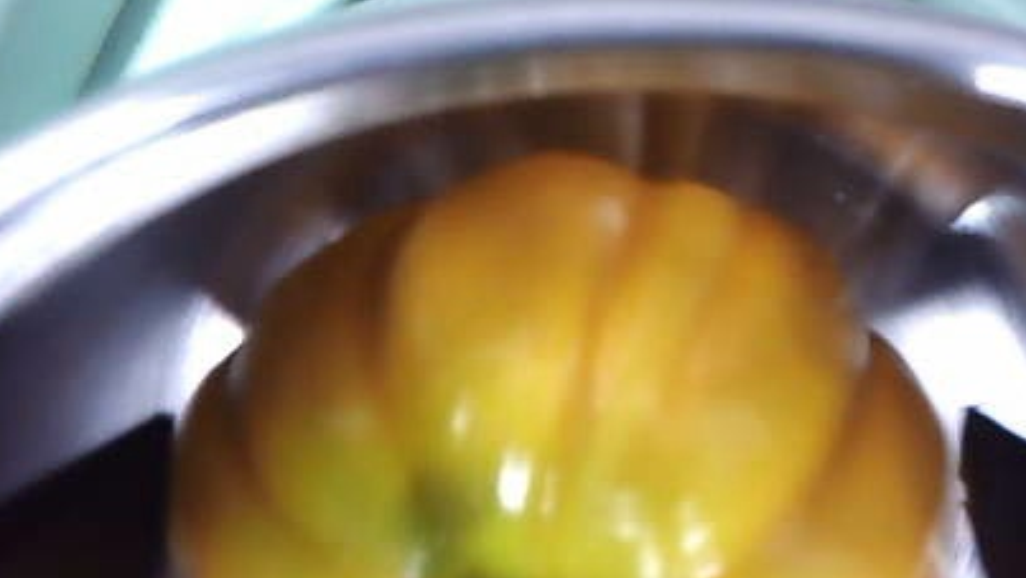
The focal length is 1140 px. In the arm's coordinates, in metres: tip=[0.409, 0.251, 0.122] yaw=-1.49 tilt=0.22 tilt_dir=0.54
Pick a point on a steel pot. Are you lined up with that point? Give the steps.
Steel pot: pixel (574, 34)
Spot straight below the gripper: (576, 447)
Gap right in the picture ≈ -0.004 m
Gap up in the picture ≈ 0.042 m
Picture right, in the arm's axes = (cos(yaw), sin(yaw)) = (cos(-1.49), sin(-1.49)) = (0.081, -0.997)
Picture up, in the arm's axes = (-sin(yaw), cos(yaw)) = (0.997, 0.081)
Move = gap right × picture right + gap up × picture up = -0.004 × (0.081, -0.997) + 0.042 × (0.997, 0.081) = (0.042, 0.007) m
Target = tip + move = (0.409, 0.251) + (0.042, 0.007) = (0.451, 0.258) m
Distance to move = √(0.042² + 0.007²) = 0.043 m
Lined up (within 0.02 m)? 0.043 ≥ 0.02, so no
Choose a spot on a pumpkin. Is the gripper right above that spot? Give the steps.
Pumpkin: pixel (574, 332)
Spot straight below the gripper: (576, 447)
Gap right in the picture ≈ 0.001 m
Gap up in the picture ≈ 0.020 m
Picture right, in the arm's axes = (cos(yaw), sin(yaw)) = (cos(-1.49), sin(-1.49)) = (0.081, -0.997)
Picture up, in the arm's axes = (-sin(yaw), cos(yaw)) = (0.997, 0.081)
Move = gap right × picture right + gap up × picture up = 0.001 × (0.081, -0.997) + 0.020 × (0.997, 0.081) = (0.020, 0.001) m
Target = tip + move = (0.409, 0.251) + (0.020, 0.001) = (0.429, 0.252) m
Distance to move = √(0.020² + 0.001²) = 0.02002 m
Lined up (within 0.02 m)? 0.02002 ≥ 0.02, so no
